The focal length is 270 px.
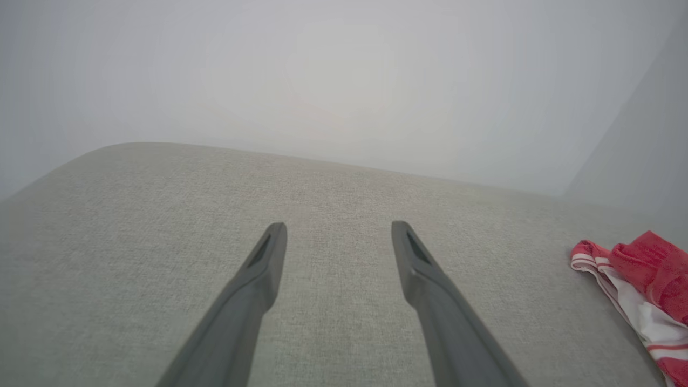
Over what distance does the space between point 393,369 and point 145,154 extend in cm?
41.7

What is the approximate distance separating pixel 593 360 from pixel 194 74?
0.700 metres

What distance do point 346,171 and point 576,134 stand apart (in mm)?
601

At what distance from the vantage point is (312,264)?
235 millimetres

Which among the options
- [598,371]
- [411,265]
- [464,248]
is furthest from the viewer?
[464,248]

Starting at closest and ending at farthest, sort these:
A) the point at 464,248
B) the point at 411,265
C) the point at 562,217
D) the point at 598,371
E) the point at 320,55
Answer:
the point at 411,265, the point at 598,371, the point at 464,248, the point at 562,217, the point at 320,55

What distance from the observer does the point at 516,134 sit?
60.9cm

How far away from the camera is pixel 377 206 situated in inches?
12.71

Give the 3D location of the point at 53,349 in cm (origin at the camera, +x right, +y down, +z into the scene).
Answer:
(-17.9, 9.7, 15.4)

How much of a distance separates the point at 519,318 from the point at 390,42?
0.486 meters

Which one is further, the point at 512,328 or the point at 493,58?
the point at 493,58

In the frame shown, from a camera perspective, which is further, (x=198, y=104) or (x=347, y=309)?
(x=198, y=104)

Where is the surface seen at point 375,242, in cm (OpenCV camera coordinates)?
(3.2, 4.8, 26.8)

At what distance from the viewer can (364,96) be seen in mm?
552

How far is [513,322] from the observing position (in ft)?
0.706

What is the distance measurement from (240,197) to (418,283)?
0.269 m

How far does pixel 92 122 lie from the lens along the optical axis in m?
0.569

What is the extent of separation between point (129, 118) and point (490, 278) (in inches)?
28.73

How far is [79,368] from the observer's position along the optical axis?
149mm

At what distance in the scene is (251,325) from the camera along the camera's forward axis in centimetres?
6.9

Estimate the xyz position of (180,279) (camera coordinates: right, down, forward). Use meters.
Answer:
(-0.127, 0.067, 0.206)

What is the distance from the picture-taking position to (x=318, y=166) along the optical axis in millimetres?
404

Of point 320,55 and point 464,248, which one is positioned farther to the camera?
point 320,55
